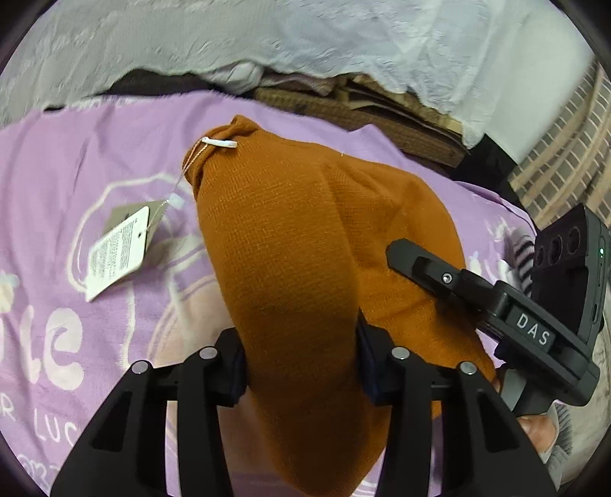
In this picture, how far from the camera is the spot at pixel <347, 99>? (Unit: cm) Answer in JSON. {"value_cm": 45.4}
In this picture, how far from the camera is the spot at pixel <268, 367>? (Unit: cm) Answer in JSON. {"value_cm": 7.8}
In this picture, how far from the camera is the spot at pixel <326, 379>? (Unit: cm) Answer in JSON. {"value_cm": 7.9}
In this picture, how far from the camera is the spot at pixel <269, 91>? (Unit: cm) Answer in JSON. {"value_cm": 39.0}
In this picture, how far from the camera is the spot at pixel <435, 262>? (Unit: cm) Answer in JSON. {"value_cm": 10.8}
